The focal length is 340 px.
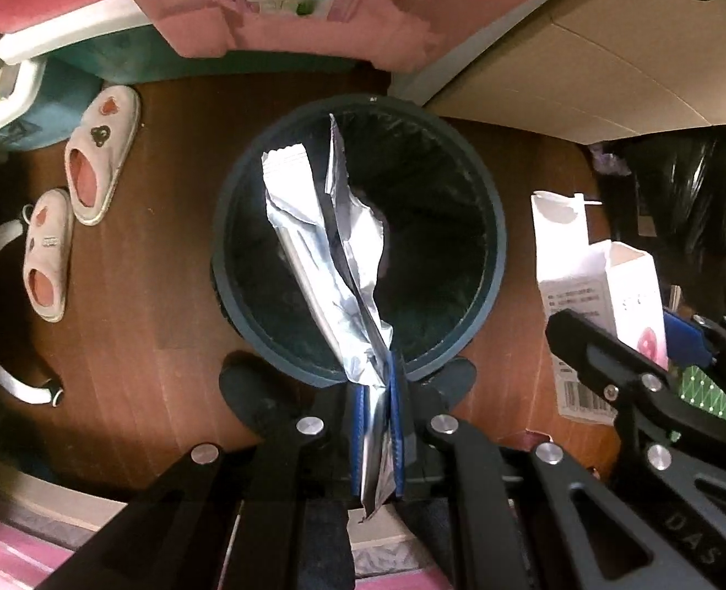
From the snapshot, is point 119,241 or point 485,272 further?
point 119,241

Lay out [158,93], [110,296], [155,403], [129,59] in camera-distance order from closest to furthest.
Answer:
[129,59]
[158,93]
[110,296]
[155,403]

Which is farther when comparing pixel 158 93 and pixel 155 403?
pixel 155 403

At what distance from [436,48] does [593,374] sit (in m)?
0.23

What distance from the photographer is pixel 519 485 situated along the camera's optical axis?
0.07m

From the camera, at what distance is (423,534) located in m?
0.39

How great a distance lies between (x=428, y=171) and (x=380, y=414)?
0.31 m

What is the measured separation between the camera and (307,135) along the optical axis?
0.28m

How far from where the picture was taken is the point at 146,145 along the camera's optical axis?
0.48 metres

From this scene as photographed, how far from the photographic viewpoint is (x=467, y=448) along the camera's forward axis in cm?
7.0

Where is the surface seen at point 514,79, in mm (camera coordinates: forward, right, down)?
(336, 192, -272)

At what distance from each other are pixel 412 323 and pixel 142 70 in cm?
59.7

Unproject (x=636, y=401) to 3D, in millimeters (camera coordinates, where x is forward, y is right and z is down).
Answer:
(67, 74, 31)

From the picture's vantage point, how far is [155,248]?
0.52m

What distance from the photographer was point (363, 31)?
0.591ft

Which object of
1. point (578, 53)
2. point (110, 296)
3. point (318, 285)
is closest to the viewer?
point (318, 285)

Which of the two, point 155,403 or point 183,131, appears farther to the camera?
point 155,403

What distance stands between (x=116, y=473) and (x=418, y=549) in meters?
0.70

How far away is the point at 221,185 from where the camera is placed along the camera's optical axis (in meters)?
0.53

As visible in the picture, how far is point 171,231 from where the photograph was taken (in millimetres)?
523

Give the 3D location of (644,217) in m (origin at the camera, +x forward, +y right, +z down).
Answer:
(0.577, 0.655, -0.170)

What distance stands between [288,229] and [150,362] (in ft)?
2.01

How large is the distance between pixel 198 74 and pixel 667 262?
1024 millimetres
